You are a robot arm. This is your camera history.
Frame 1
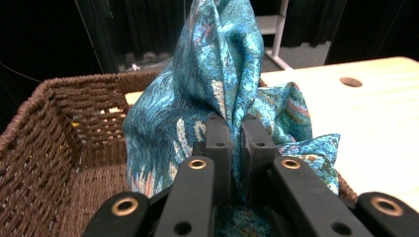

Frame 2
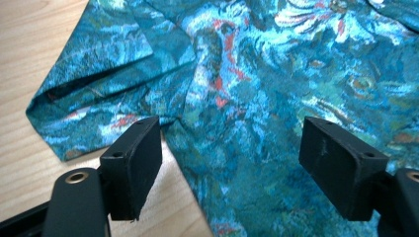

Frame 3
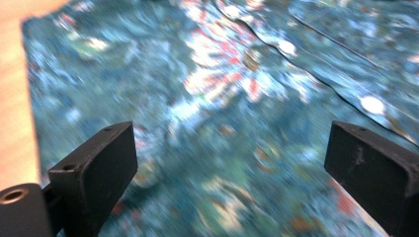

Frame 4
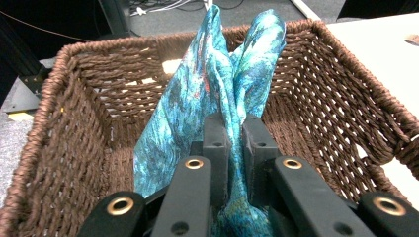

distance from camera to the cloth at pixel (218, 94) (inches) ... 4.0
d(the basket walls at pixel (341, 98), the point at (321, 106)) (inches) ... 1.2
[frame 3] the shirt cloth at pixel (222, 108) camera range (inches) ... 6.1
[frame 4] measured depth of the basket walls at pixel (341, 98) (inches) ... 8.1
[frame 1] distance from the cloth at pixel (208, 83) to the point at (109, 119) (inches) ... 9.6
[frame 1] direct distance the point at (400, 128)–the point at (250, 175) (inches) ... 17.1
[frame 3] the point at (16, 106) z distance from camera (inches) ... 6.2
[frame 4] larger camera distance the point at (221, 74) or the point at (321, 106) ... point at (321, 106)
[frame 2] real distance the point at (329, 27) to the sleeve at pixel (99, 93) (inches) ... 7.3
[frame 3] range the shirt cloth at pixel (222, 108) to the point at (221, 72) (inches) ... 1.4
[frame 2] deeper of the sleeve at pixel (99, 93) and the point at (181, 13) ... point at (181, 13)
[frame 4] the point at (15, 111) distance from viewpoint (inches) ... 40.4
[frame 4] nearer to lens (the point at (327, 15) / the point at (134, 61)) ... point at (134, 61)
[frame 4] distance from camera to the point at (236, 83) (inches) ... 4.1
